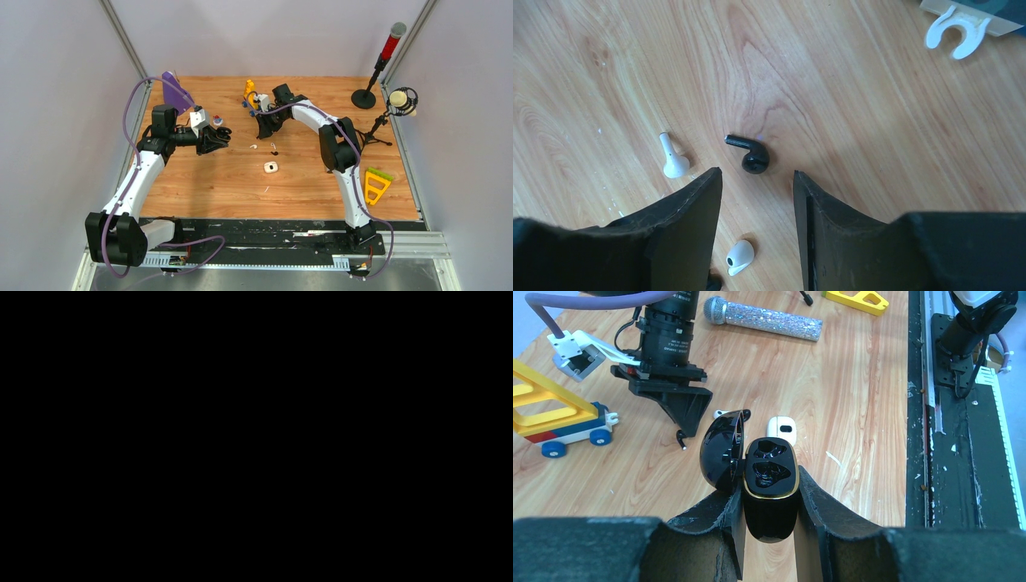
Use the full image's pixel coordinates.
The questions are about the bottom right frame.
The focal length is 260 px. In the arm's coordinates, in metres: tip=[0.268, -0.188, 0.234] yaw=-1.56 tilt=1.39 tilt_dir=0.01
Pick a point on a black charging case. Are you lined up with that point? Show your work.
Black charging case: at (771, 500)
Spot straight below the gripper: (772, 469)
Error right in the image: about 0.001 m
Error up in the image: about -0.031 m
Image right, in the arm's axes = (cos(yaw), sin(yaw)) = (cos(-1.56), sin(-1.56)) = (0.011, -1.000)
Image up, in the arm's axes = (-sin(yaw), cos(yaw)) = (1.000, 0.011)
Move = error right * image right + error up * image up = 0.001 * (0.011, -1.000) + (-0.031) * (1.000, 0.011) = (-0.031, -0.001) m
New position = tip + move = (0.268, -0.188) + (-0.031, -0.001) = (0.237, -0.189) m
Length of the move = sqrt((-0.031)^2 + (-0.001)^2) = 0.031 m
Lined up (within 0.02 m)? 0.031 >= 0.02, so no
